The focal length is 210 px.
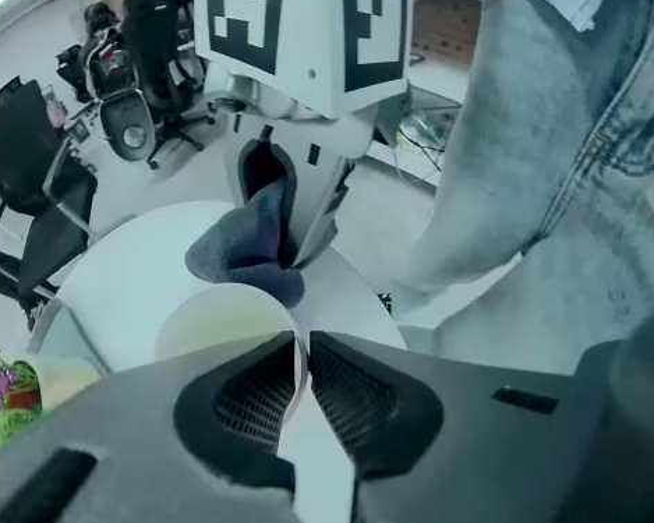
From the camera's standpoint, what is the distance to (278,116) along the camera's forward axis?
0.080m

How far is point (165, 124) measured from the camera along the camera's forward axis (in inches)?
42.93

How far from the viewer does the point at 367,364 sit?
82 millimetres

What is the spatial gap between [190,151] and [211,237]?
5.465ft

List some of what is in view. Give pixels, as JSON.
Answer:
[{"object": "cream mug", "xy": [218, 324]}]

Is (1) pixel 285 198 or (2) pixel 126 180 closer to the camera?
(1) pixel 285 198

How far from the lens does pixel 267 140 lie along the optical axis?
0.113 metres

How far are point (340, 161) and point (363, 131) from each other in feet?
0.065

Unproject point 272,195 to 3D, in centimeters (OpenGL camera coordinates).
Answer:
(-3.5, 4.2, -12.9)

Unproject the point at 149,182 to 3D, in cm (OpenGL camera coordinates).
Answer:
(-125.6, 53.6, -112.1)

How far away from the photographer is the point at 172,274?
20.1cm

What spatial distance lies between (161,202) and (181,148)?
1.775ft

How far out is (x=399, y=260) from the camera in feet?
3.420

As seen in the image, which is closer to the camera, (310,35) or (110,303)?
(310,35)

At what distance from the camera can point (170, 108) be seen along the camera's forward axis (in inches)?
35.50

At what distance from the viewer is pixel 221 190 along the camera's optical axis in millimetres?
1127

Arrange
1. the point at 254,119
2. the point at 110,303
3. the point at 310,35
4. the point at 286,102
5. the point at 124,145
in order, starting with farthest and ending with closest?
the point at 124,145
the point at 110,303
the point at 254,119
the point at 286,102
the point at 310,35

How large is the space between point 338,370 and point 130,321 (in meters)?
0.234
